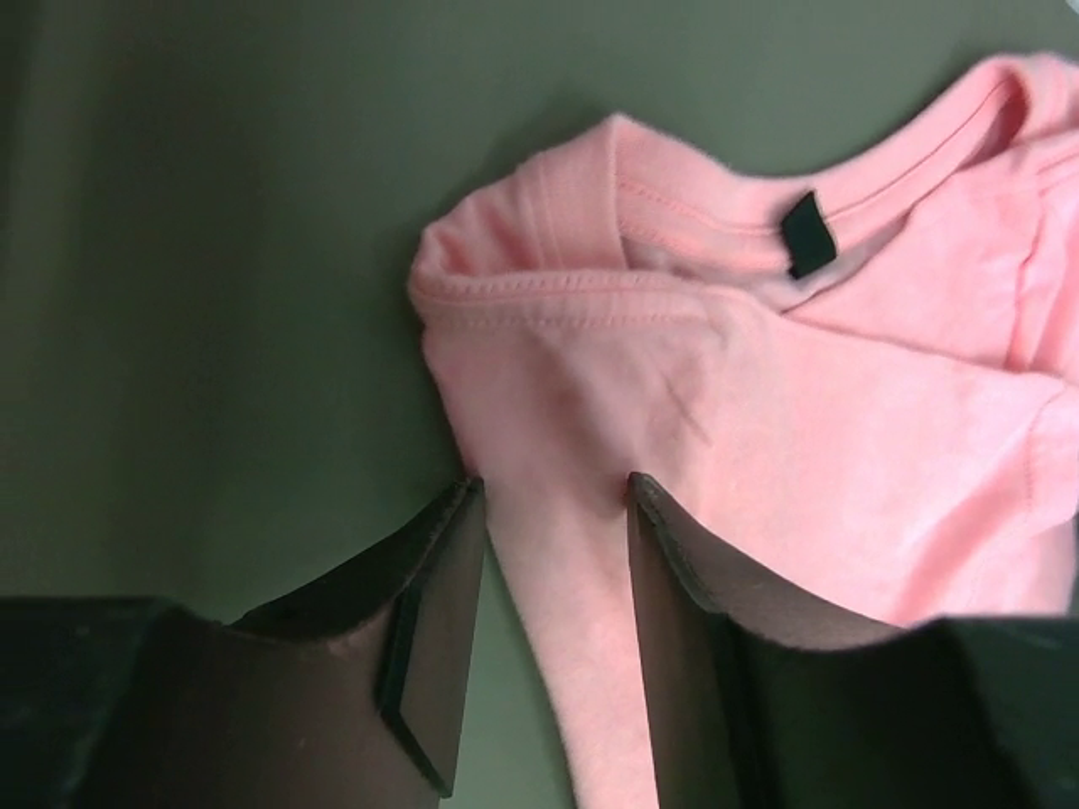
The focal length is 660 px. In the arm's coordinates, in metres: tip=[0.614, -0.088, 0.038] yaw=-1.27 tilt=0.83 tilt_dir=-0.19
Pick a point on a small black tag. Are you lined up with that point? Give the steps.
Small black tag: at (811, 245)
Where the gripper would land, going straight down: (552, 490)
Offset right in the image ≈ 0.076 m
Offset up in the image ≈ 0.056 m
Image right, in the arm's axes = (cos(yaw), sin(yaw)) = (cos(-1.27), sin(-1.27)) = (0.296, -0.955)
Image up, in the arm's axes = (-sin(yaw), cos(yaw)) = (0.955, 0.296)
Move = offset right * image right + offset up * image up = 0.076 * (0.296, -0.955) + 0.056 * (0.955, 0.296) = (0.076, -0.056) m
New position = tip + move = (0.614, -0.088) + (0.076, -0.056) = (0.690, -0.144) m
Length of the move = sqrt(0.076^2 + (-0.056)^2) = 0.094 m
Lined up (within 0.02 m)? 0.094 >= 0.02, so no
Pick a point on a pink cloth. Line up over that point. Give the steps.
Pink cloth: at (867, 422)
Where the gripper would land, going straight down: (552, 490)
Offset right in the image ≈ 0.104 m
Offset up in the image ≈ 0.007 m
Image right, in the arm's axes = (cos(yaw), sin(yaw)) = (cos(-1.27), sin(-1.27)) = (0.296, -0.955)
Image up, in the arm's axes = (-sin(yaw), cos(yaw)) = (0.955, 0.296)
Move = offset right * image right + offset up * image up = 0.104 * (0.296, -0.955) + 0.007 * (0.955, 0.296) = (0.037, -0.097) m
New position = tip + move = (0.614, -0.088) + (0.037, -0.097) = (0.651, -0.185) m
Length of the move = sqrt(0.037^2 + (-0.097)^2) = 0.104 m
Lined up before the move (within 0.02 m)? 0.104 >= 0.02, so no
